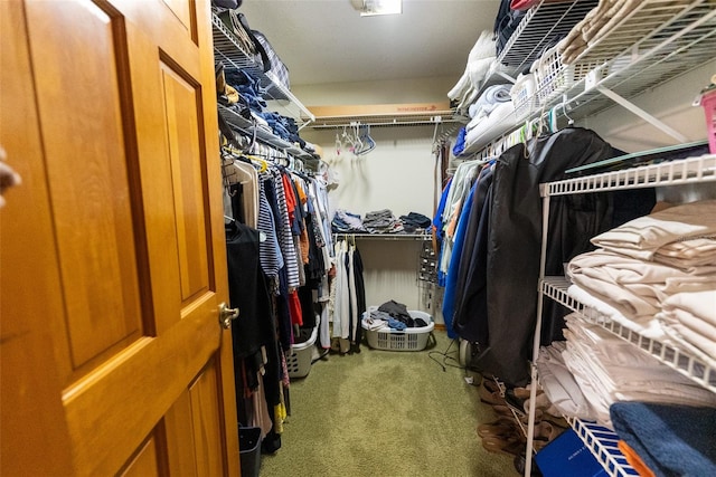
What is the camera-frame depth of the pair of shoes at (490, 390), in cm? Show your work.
Edge pixels: (491, 380), (491, 405)
Physical span across the line of sight ≈ 15.8 cm
Apparent span = 405 - 380 = 25 px
Focal length ≈ 290 px
Distance = focal length × physical span / apparent span = 290 × 15.8 / 25 = 183.3 cm
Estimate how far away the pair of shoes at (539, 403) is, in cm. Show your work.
Edge pixels: (524, 410), (548, 399)
Physical span across the line of sight ≈ 11.3 cm
Apparent span = √((548 - 524)² + (410 - 399)²) = 26 px
Distance = focal length × physical span / apparent span = 290 × 11.3 / 26 = 126.0 cm
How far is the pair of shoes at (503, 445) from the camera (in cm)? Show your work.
Edge pixels: (481, 443), (524, 448)
Physical span across the line of sight ≈ 21.6 cm
Apparent span = √((524 - 481)² + (448 - 443)²) = 43 px
Distance = focal length × physical span / apparent span = 290 × 21.6 / 43 = 145.7 cm
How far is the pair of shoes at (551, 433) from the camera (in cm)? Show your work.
Edge pixels: (534, 429), (565, 429)
Physical span across the line of sight ≈ 14.5 cm
Apparent span = 565 - 534 = 31 px
Distance = focal length × physical span / apparent span = 290 × 14.5 / 31 = 135.6 cm
